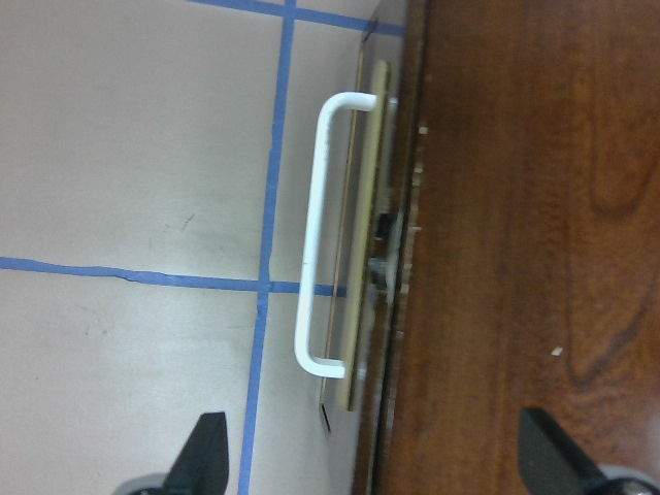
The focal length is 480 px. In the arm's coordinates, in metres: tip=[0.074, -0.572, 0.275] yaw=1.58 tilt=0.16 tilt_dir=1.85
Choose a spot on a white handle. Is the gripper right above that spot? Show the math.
White handle: pixel (331, 368)
Spot straight below the gripper: (300, 292)
Offset right in the picture ≈ 0.007 m
Offset up in the picture ≈ -0.028 m
Picture right, in the arm's axes = (cos(yaw), sin(yaw)) = (cos(1.58), sin(1.58)) = (-0.009, 1.000)
Picture up, in the arm's axes = (-sin(yaw), cos(yaw)) = (-1.000, -0.009)
Move = offset right × picture right + offset up × picture up = 0.007 × (-0.009, 1.000) + (-0.028) × (-1.000, -0.009) = (0.028, 0.007) m
Goal = tip + move = (0.074, -0.572) + (0.028, 0.007) = (0.102, -0.565) m
Length of the move = √(0.028² + 0.007²) = 0.029 m
Lined up (within 0.02 m)? 0.029 ≥ 0.02, so no
